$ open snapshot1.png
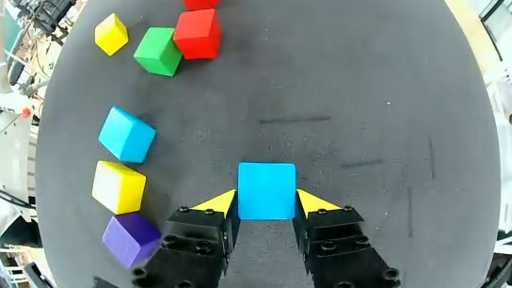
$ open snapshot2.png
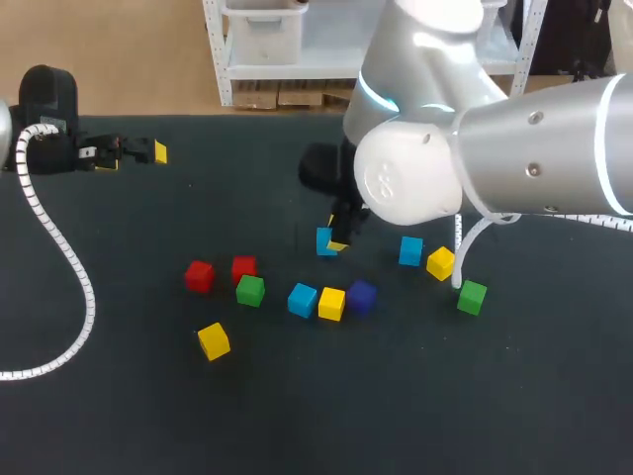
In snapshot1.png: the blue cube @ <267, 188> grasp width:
0.029 meters
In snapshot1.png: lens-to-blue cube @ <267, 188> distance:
0.096 meters
